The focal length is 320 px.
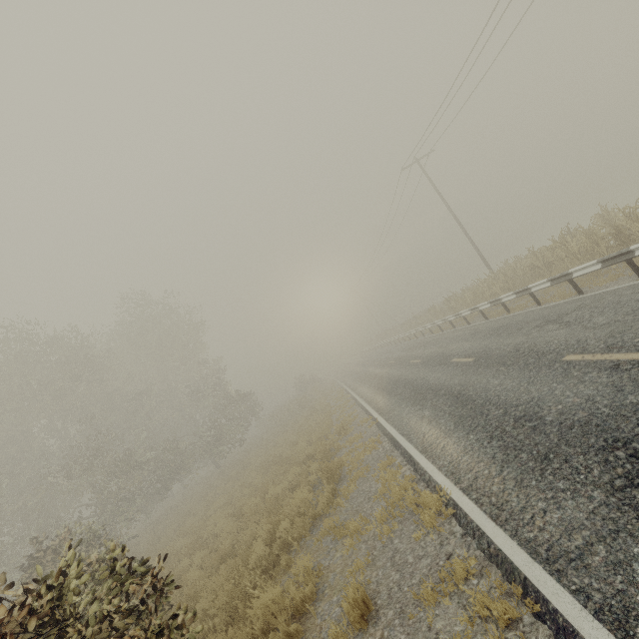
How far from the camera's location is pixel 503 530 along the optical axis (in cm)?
387

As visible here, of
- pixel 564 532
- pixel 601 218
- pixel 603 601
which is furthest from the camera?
pixel 601 218

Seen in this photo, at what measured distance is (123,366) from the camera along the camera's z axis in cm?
2916

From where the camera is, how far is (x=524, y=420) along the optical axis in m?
5.54

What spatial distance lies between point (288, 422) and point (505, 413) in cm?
2545

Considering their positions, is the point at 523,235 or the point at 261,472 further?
the point at 523,235

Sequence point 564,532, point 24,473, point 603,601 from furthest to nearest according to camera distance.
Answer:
point 24,473, point 564,532, point 603,601

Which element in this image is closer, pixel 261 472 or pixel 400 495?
pixel 400 495

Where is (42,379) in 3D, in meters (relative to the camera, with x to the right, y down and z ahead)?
(-18.44, 4.02, 21.27)

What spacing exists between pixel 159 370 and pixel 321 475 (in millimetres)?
26447

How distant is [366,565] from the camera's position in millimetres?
5152

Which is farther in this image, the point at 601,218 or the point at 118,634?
the point at 601,218

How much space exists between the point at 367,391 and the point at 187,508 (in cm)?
1416

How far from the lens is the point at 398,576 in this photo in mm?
4504

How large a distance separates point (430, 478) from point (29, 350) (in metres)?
27.0

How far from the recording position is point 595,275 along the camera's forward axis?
37.4 ft

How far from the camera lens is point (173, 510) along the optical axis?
2398cm

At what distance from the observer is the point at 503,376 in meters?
7.78

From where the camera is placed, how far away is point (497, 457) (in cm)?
515

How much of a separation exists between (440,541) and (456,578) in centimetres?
82

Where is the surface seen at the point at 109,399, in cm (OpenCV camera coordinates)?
(-1626, 622, 2472)

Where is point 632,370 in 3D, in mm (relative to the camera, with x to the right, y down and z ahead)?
(4757, 781, 4855)
